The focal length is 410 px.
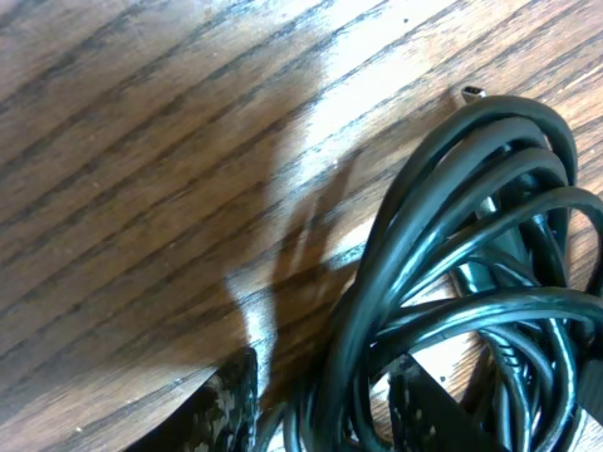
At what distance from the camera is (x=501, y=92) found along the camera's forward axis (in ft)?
0.302

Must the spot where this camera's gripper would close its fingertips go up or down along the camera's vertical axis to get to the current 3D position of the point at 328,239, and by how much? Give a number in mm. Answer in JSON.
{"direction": "up", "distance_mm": 31}

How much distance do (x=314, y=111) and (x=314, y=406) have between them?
6.7cm

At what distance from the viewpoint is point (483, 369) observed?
0.399 feet

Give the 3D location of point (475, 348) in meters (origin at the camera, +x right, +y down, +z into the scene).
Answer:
(0.052, 0.037, 0.118)

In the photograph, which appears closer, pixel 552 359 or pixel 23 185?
pixel 23 185

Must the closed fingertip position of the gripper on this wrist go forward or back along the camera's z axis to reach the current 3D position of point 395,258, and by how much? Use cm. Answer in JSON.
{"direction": "back", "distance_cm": 1.7}

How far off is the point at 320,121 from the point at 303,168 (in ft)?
0.035

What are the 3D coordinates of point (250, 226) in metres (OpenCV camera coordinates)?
(-0.011, 0.000, 0.089)

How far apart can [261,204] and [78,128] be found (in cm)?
3.6

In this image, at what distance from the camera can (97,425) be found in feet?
0.319

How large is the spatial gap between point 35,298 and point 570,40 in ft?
0.427

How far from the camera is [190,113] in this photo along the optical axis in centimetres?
7.9

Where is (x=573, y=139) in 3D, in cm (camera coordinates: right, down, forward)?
(6.7, -2.1, 9.6)

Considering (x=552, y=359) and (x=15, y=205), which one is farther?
(x=552, y=359)

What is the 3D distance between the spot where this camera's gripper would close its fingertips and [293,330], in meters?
0.013

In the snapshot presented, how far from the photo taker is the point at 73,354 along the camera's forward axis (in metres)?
0.090

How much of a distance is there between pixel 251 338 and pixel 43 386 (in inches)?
1.76

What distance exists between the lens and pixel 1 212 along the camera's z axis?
0.077 metres

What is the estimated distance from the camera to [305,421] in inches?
4.00

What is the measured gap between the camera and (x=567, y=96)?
0.096 meters

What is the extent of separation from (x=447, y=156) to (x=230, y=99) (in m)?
0.044

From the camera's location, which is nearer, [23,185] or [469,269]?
[23,185]

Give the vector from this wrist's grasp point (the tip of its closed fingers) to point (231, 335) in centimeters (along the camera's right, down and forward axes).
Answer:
(-2.2, -0.8, 0.2)

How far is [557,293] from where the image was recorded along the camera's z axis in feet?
0.290
